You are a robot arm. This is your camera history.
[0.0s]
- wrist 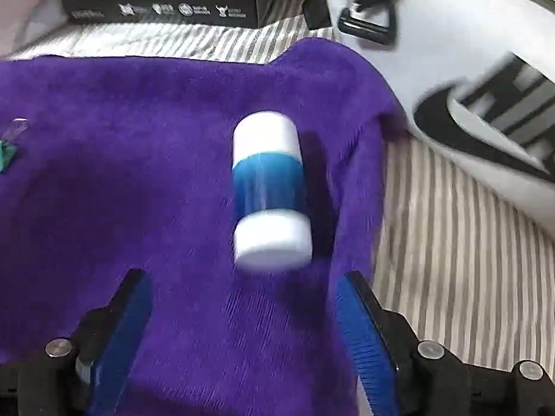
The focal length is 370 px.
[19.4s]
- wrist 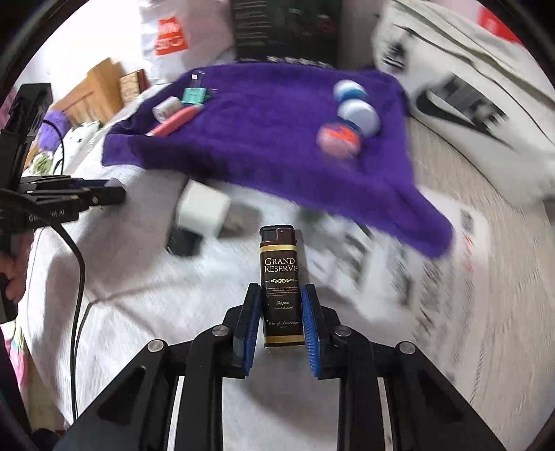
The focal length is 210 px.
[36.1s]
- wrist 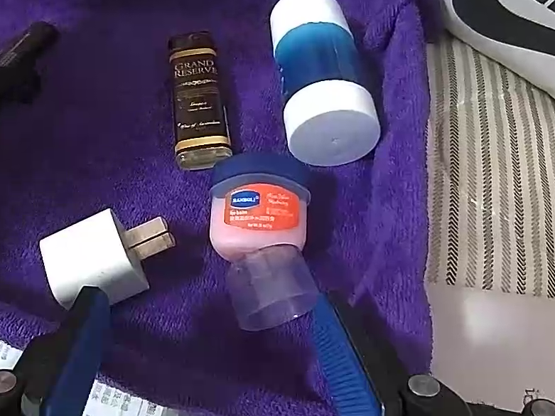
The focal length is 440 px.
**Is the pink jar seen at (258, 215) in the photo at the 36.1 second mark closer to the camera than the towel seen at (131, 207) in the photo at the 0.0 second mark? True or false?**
true

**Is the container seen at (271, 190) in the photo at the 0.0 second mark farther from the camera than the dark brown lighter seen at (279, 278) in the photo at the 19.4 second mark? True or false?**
true

